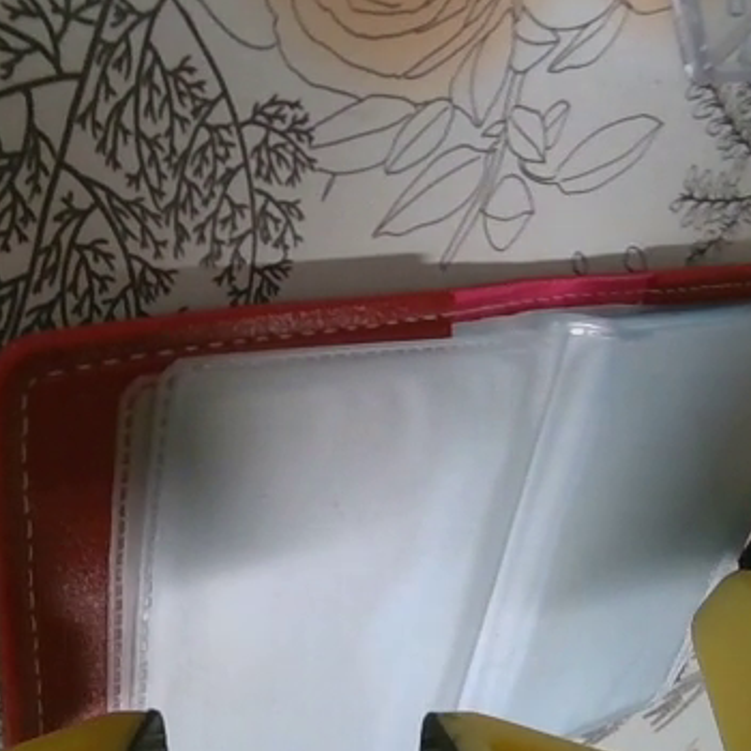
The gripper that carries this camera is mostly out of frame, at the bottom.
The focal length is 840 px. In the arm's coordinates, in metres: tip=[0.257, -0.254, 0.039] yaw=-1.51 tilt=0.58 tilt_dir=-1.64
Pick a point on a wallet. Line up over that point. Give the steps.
Wallet: pixel (299, 528)
Going straight down, the gripper lands at: (213, 648)
Offset right in the picture ~ 0.013 m
Offset up in the picture ~ 0.013 m
Picture right, in the arm's axes = (cos(yaw), sin(yaw)) = (cos(-1.51), sin(-1.51)) = (0.061, -0.998)
Picture up, in the arm's axes = (-sin(yaw), cos(yaw)) = (0.998, 0.061)
Move = offset right * picture right + offset up * picture up = 0.013 * (0.061, -0.998) + 0.013 * (0.998, 0.061) = (0.014, -0.012) m
Target = tip + move = (0.257, -0.254) + (0.014, -0.012) = (0.271, -0.266) m
Distance to move = sqrt(0.014**2 + (-0.012)**2) = 0.018 m
Lined up to begin with (within 0.02 m)? 0.018 < 0.02, so yes
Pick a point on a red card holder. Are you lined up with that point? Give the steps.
Red card holder: pixel (61, 383)
Going straight down, the gripper lands at: (213, 648)
Offset right in the picture ~ -0.014 m
Offset up in the picture ~ 0.041 m
Picture right, in the arm's axes = (cos(yaw), sin(yaw)) = (cos(-1.51), sin(-1.51)) = (0.061, -0.998)
Picture up, in the arm's axes = (-sin(yaw), cos(yaw)) = (0.998, 0.061)
Move = offset right * picture right + offset up * picture up = -0.014 * (0.061, -0.998) + 0.041 * (0.998, 0.061) = (0.040, 0.016) m
Target = tip + move = (0.257, -0.254) + (0.040, 0.016) = (0.297, -0.238) m
Distance to move = sqrt(0.040**2 + 0.016**2) = 0.043 m
Lined up (within 0.02 m)? 0.043 >= 0.02, so no
